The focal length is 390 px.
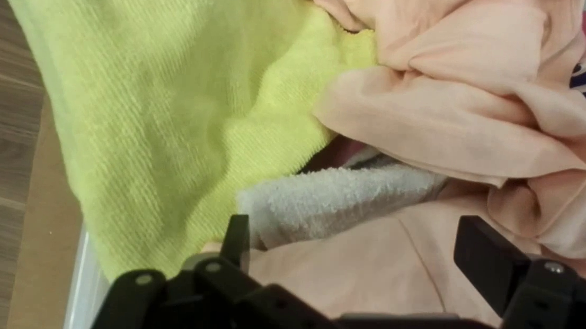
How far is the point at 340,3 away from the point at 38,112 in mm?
451

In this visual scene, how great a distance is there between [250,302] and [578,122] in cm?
15.1

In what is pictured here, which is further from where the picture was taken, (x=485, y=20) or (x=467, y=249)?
(x=485, y=20)

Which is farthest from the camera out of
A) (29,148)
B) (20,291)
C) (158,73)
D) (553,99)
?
(29,148)

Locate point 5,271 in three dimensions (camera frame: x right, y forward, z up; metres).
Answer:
(-0.390, 0.511, -0.145)

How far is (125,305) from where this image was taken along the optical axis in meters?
0.094

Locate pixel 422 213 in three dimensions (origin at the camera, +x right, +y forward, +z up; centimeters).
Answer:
(5.8, 17.6, -2.2)

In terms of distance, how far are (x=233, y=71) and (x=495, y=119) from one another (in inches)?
4.45

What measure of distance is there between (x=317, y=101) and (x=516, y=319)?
124 mm

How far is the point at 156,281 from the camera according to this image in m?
0.105

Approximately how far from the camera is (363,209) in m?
0.175

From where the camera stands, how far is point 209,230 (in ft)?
0.539

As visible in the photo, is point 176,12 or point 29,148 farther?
point 29,148

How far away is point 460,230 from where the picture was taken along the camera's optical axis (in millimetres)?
157

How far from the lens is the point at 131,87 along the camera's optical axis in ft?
0.435

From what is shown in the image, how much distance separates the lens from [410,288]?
16.7 cm

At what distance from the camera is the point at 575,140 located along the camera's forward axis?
163mm

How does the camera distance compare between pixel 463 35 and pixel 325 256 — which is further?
pixel 463 35

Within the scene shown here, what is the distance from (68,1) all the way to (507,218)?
194 mm

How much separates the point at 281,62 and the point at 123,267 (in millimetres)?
123

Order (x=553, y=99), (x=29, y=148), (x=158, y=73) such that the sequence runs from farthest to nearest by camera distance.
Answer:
(x=29, y=148) → (x=553, y=99) → (x=158, y=73)

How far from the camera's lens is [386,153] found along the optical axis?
0.172 m

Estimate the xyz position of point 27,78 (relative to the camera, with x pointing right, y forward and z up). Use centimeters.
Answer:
(-34.4, 49.8, 11.2)
